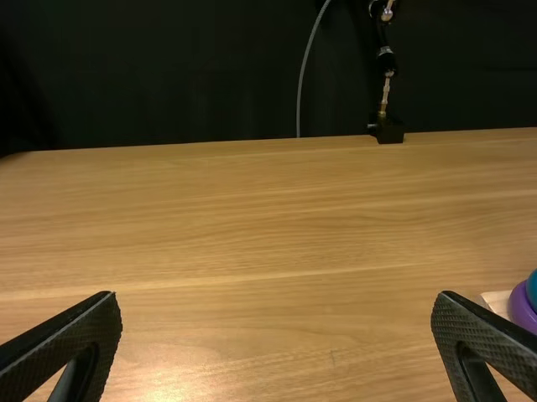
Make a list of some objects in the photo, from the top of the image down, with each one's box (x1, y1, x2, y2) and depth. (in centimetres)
black metal clamp mount: [368, 0, 404, 144]; 57.8 cm
purple ring: [508, 281, 537, 334]; 23.3 cm
wooden board: [481, 290, 512, 321]; 25.8 cm

